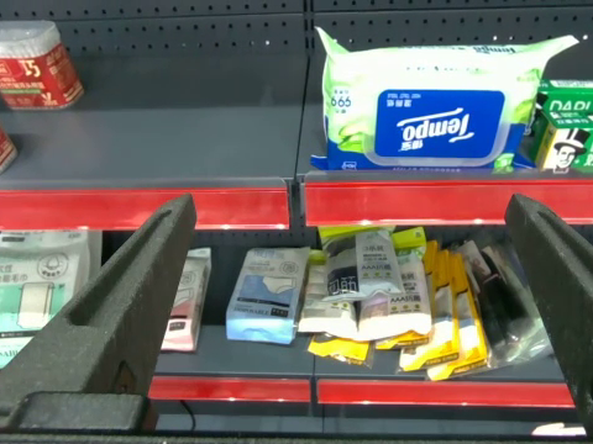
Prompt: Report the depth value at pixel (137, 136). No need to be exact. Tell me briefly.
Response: Roughly 44 cm.

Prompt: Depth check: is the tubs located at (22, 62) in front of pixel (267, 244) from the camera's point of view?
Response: Yes.

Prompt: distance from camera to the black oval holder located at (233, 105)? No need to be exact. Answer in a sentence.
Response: There isn't a black oval holder in this view.

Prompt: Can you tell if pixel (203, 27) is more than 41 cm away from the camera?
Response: Yes.

